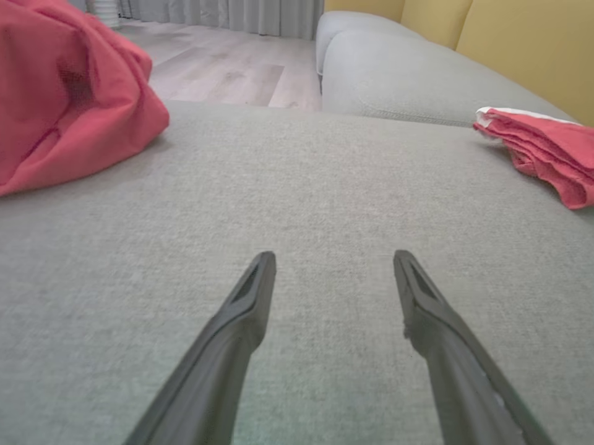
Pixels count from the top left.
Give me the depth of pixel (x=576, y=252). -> Maybe 183 mm.
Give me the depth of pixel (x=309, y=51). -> Maybe 2699 mm.
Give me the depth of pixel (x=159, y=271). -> Maybe 165 mm.
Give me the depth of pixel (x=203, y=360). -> Maybe 65 mm.
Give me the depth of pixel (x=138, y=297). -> Maybe 153 mm.
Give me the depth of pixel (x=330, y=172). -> Maybe 244 mm.
